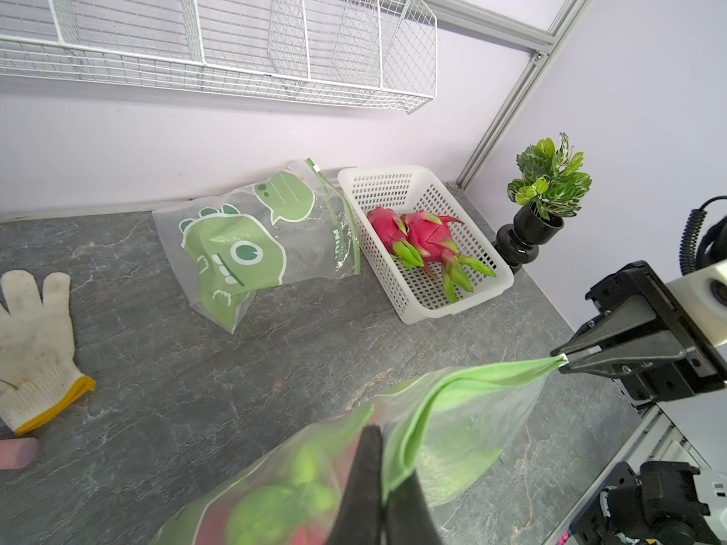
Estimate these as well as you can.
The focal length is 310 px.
| the spot at (116,264) range from camera | 48.7 cm |
| the spot at (570,445) camera range | 55.0 cm |
| Euclidean the spot at (116,264)–the spot at (565,240) | 93.8 cm |
| the spot at (681,211) camera distance | 57.8 cm |
| spatial distance the spot at (473,263) to the spot at (570,445) | 35.7 cm |
